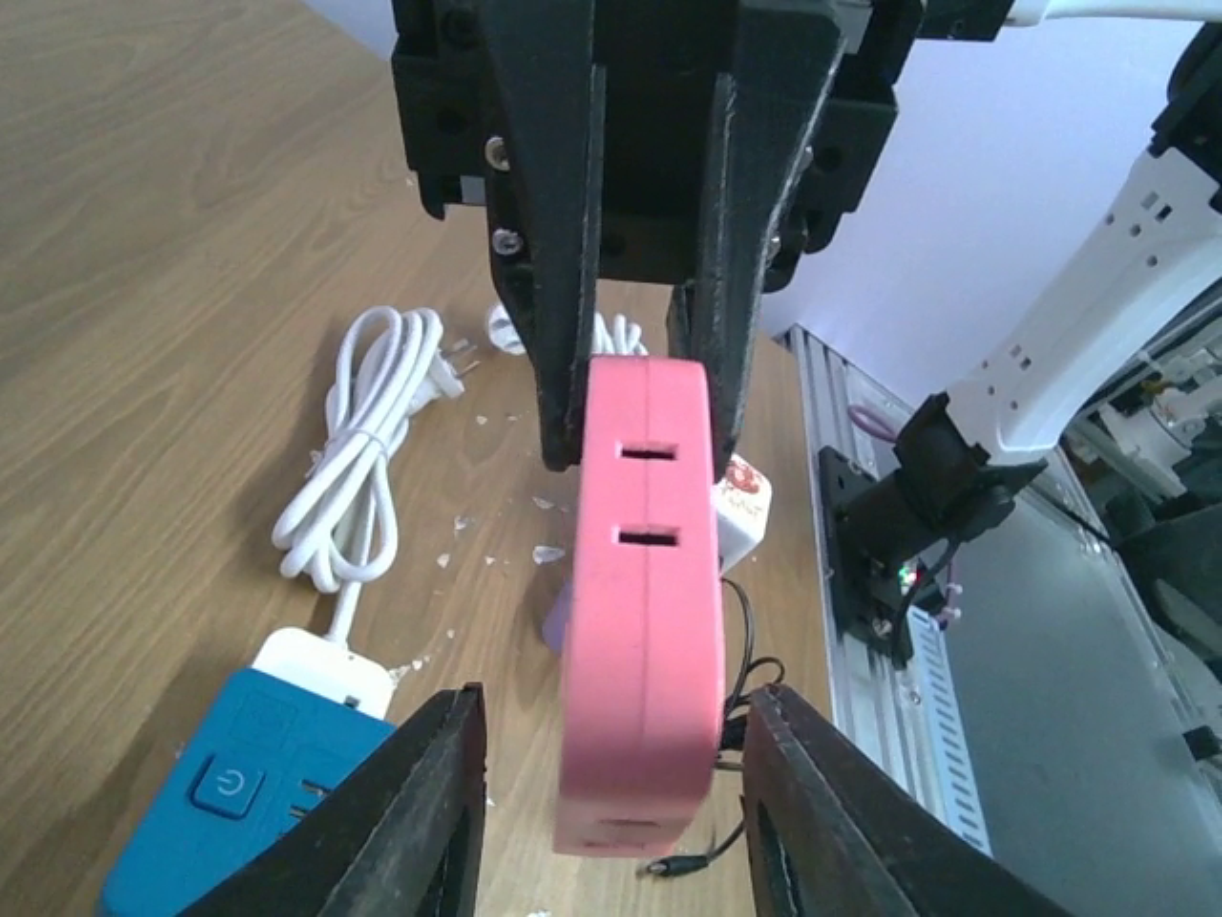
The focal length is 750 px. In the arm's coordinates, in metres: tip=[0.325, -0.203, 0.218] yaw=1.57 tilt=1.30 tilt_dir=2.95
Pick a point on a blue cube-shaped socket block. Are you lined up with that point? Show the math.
Blue cube-shaped socket block: pixel (273, 746)
Going straight down, the gripper lands at: (614, 735)
Offset right in the picture ≈ -0.023 m
Offset up in the picture ≈ 0.039 m
Picture right, in the arm's axes = (cos(yaw), sin(yaw)) = (cos(1.57), sin(1.57)) = (0.001, 1.000)
Picture up, in the arm's axes = (-sin(yaw), cos(yaw)) = (-1.000, 0.001)
Move = offset right × picture right + offset up × picture up = -0.023 × (0.001, 1.000) + 0.039 × (-1.000, 0.001) = (-0.039, -0.023) m
Target = tip + move = (0.325, -0.203) + (-0.039, -0.023) = (0.286, -0.226) m
Length of the move = √((-0.039)² + (-0.023)²) = 0.045 m
Lined up (within 0.02 m)? 0.045 ≥ 0.02, so no
